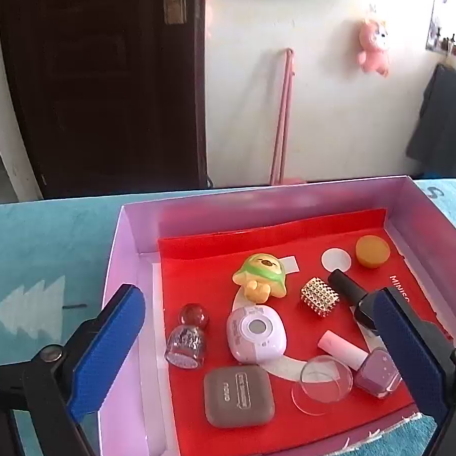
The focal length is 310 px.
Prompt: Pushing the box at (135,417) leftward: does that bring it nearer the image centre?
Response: No

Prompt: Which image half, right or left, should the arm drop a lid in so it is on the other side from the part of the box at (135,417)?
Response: Right

